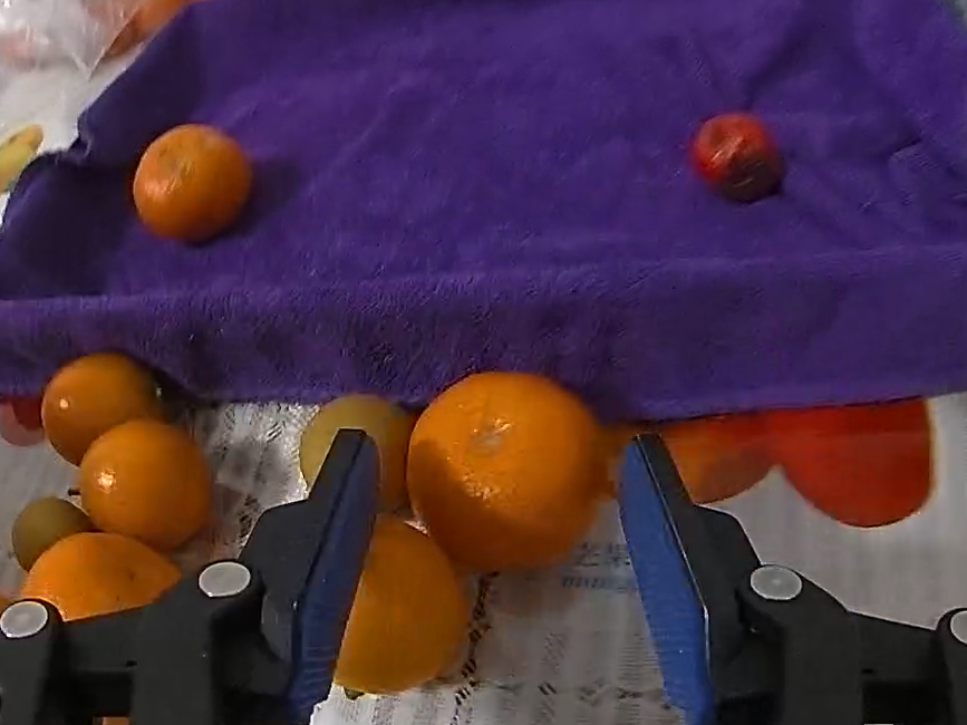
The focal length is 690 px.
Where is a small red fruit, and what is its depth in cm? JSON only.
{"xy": [737, 156], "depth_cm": 17.6}
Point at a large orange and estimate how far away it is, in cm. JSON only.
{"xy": [501, 472], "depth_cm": 12.1}
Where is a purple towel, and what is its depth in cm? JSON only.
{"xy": [540, 165], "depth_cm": 21.2}
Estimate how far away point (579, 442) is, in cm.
12.5
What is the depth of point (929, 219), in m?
0.16
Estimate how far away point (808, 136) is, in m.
0.20
